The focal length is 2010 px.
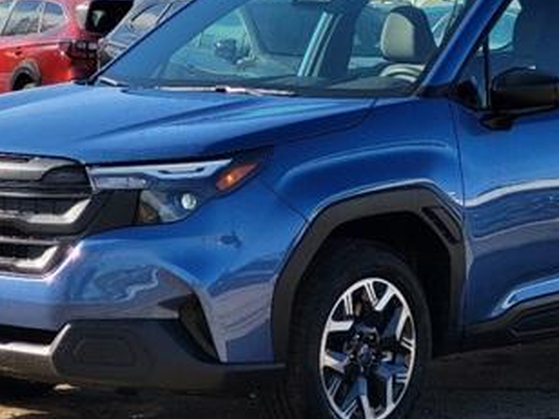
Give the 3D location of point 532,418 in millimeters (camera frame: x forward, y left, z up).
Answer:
(7877, -994, -820)

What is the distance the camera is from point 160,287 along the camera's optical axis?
21.2ft

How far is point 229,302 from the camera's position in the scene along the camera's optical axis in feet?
21.4

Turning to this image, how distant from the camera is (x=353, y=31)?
25.5 ft

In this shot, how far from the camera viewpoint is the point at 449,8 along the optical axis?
7670 millimetres

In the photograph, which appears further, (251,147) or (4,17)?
(4,17)

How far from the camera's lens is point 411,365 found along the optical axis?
7.12 meters

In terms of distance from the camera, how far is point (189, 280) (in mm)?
6455

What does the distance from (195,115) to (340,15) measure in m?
1.09

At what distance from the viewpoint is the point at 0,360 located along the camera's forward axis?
6609mm

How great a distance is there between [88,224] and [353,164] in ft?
3.17

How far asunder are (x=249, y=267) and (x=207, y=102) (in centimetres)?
94

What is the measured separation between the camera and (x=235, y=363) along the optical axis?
21.5ft

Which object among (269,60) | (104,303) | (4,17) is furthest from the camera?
(4,17)

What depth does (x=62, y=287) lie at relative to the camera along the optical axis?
21.3 ft

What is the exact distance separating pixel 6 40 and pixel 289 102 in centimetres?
1466

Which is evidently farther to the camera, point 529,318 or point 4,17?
point 4,17

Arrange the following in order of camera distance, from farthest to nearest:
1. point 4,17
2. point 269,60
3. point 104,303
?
point 4,17, point 269,60, point 104,303

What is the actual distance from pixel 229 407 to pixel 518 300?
1212mm

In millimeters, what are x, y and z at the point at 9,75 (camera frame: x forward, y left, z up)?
(21145, 2810, 1402)

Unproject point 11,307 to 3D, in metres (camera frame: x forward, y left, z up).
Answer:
(6.58, 0.87, -0.32)

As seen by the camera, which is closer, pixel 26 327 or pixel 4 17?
pixel 26 327

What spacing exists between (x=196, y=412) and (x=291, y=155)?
1447 millimetres
